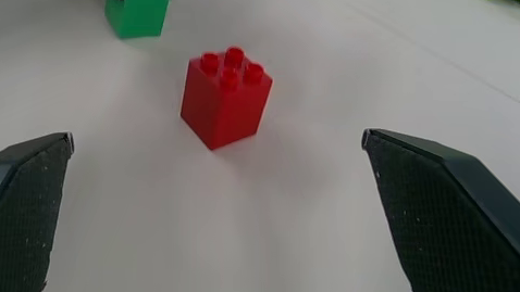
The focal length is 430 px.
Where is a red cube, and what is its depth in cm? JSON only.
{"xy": [226, 87], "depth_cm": 22.0}
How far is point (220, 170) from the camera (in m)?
0.225
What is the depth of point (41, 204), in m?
0.083
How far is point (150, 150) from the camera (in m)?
0.230
